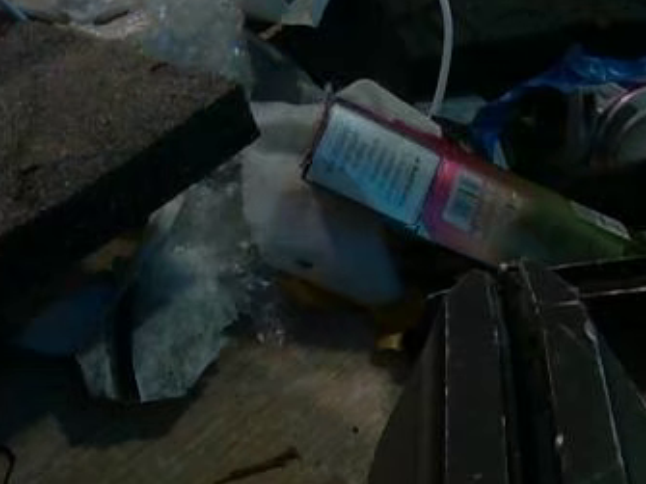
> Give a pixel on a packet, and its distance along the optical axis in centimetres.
[436, 184], 25.1 cm
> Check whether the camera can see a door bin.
no
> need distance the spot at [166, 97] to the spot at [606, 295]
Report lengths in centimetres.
14.3 cm
